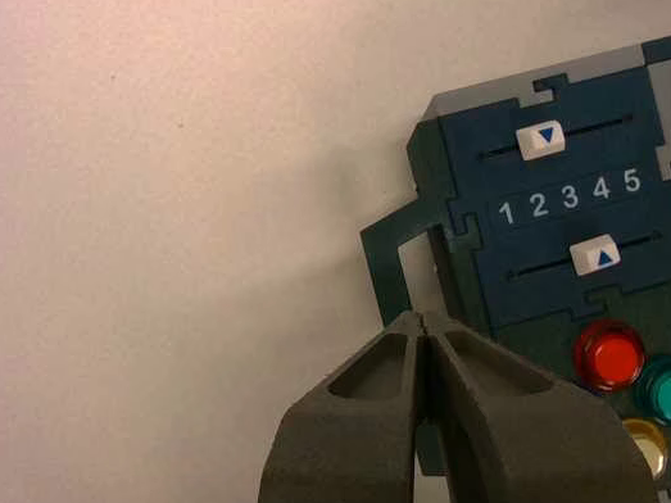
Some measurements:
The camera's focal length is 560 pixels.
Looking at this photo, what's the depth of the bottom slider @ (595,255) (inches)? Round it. ~9 inches
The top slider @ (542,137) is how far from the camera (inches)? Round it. ~9 inches
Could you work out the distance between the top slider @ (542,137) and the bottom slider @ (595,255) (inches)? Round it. ~2 inches
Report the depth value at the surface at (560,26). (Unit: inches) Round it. ~13 inches
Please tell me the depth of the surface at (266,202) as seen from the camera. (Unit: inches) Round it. ~13 inches
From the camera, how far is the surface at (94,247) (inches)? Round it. ~14 inches
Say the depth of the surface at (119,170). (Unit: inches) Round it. ~14 inches
